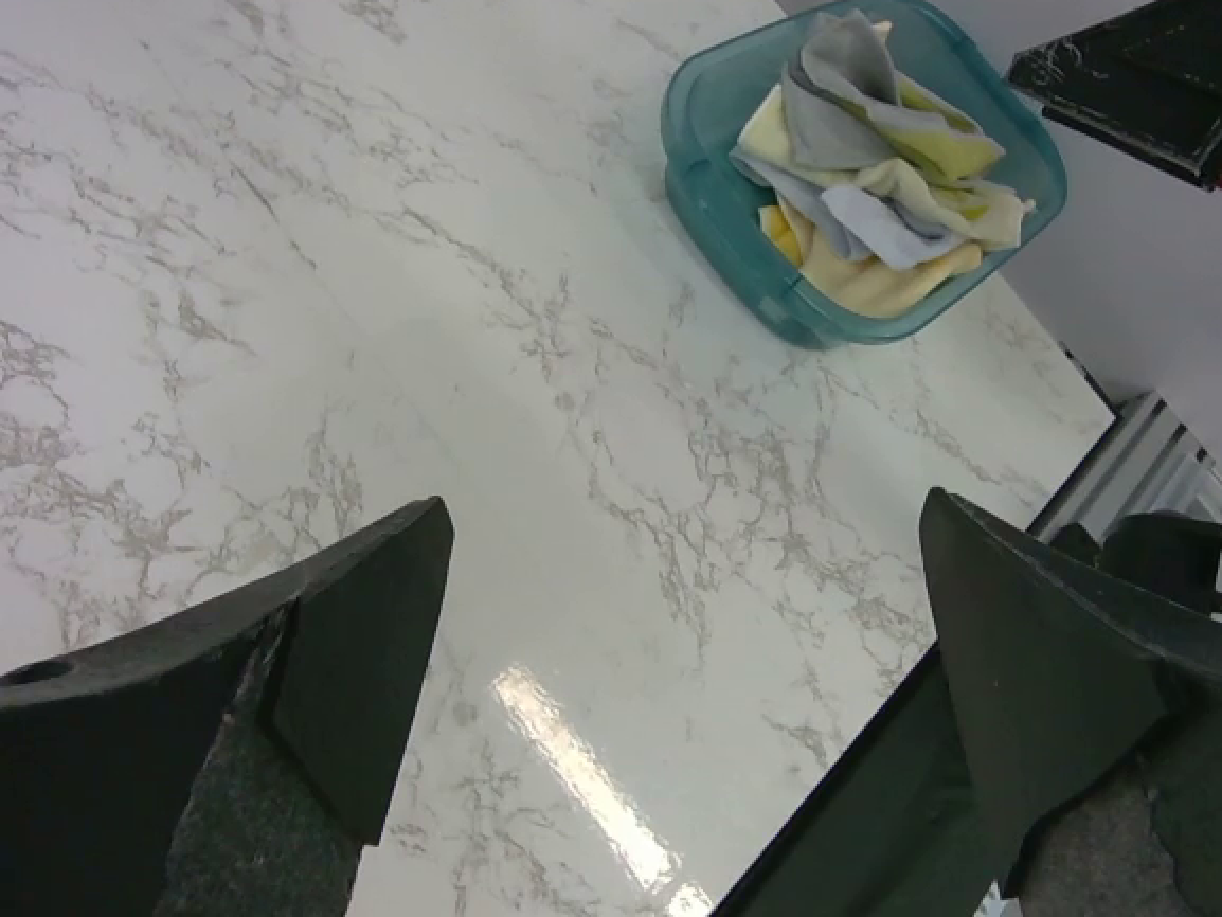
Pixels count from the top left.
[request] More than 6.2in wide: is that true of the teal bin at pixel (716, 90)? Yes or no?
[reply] Yes
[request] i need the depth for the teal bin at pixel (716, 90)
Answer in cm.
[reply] 59.7
